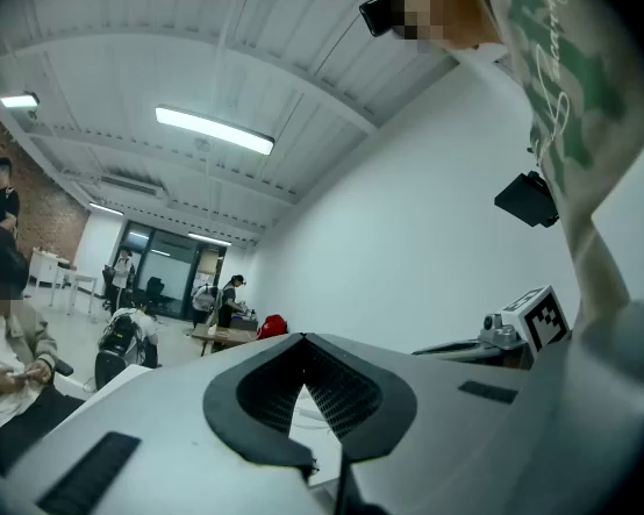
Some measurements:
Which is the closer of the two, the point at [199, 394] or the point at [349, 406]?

The point at [199, 394]

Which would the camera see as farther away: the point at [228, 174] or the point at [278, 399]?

The point at [228, 174]

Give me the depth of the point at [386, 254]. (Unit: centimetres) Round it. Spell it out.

One hundred twelve centimetres

